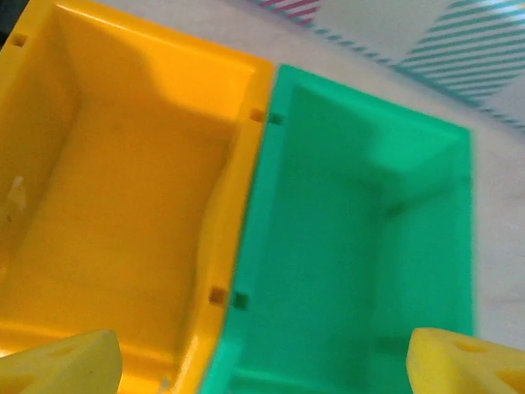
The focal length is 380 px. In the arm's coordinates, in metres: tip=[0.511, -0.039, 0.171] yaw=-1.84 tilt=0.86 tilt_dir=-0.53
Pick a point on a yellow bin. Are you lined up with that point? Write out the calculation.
Yellow bin: pixel (102, 194)
Going straight down, the gripper lands at: (216, 350)
Offset right in the picture ≈ -0.060 m
Offset up in the picture ≈ 0.090 m
Picture right, in the arm's axes = (cos(yaw), sin(yaw)) = (cos(-1.84), sin(-1.84)) = (-0.266, -0.964)
Picture up, in the arm's axes = (-sin(yaw), cos(yaw)) = (0.964, -0.266)
Move = offset right × picture right + offset up × picture up = -0.060 × (-0.266, -0.964) + 0.090 × (0.964, -0.266) = (0.103, 0.034) m
New position = tip + move = (0.511, -0.039) + (0.103, 0.034) = (0.614, -0.005) m
Length of the move = √(0.103² + 0.034²) = 0.108 m
Lined up (within 0.02 m)? 0.108 ≥ 0.02, so no
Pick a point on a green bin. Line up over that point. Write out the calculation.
Green bin: pixel (353, 263)
Going straight down, the gripper lands at: (216, 350)
Offset right in the picture ≈ 0.105 m
Offset up in the picture ≈ 0.055 m
Picture right, in the arm's axes = (cos(yaw), sin(yaw)) = (cos(-1.84), sin(-1.84)) = (-0.266, -0.964)
Picture up, in the arm's axes = (-sin(yaw), cos(yaw)) = (0.964, -0.266)
Move = offset right × picture right + offset up × picture up = 0.105 × (-0.266, -0.964) + 0.055 × (0.964, -0.266) = (0.025, -0.116) m
New position = tip + move = (0.511, -0.039) + (0.025, -0.116) = (0.536, -0.155) m
Length of the move = √(0.025² + (-0.116)²) = 0.119 m
Already lined up (within 0.02 m)? 0.119 ≥ 0.02, so no
